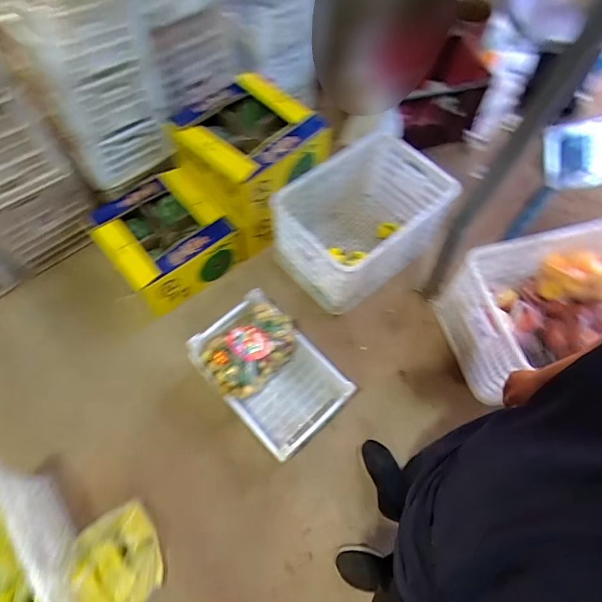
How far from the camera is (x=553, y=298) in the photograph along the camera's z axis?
51.46 inches

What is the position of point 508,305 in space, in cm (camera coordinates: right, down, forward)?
(66.4, 1.3, 129.0)

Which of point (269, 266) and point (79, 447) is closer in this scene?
point (79, 447)

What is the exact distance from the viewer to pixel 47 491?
117.4 cm

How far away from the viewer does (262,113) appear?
1404mm

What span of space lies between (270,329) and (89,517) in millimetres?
773

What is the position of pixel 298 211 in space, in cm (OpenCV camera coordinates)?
(-0.8, -33.6, 151.7)

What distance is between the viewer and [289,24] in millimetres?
1853

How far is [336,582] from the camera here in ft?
3.796

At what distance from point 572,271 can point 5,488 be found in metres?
1.741

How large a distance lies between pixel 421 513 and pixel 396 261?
48.89 inches

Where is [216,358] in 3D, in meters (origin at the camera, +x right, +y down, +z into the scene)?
(-0.270, 0.184, 1.283)

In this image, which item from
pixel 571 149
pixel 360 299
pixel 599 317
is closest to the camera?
pixel 571 149

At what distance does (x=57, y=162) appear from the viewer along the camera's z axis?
4.233 feet

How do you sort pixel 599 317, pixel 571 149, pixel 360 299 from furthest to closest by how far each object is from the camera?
pixel 360 299, pixel 599 317, pixel 571 149

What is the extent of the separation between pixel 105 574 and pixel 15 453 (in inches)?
19.84

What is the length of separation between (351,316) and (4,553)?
4.009 feet

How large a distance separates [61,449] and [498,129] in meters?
2.392

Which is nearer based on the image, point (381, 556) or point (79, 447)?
point (381, 556)

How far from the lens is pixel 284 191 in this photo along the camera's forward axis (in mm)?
1384

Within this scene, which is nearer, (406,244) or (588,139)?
(588,139)

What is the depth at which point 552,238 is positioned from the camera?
4.123 feet

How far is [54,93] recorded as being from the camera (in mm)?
1159
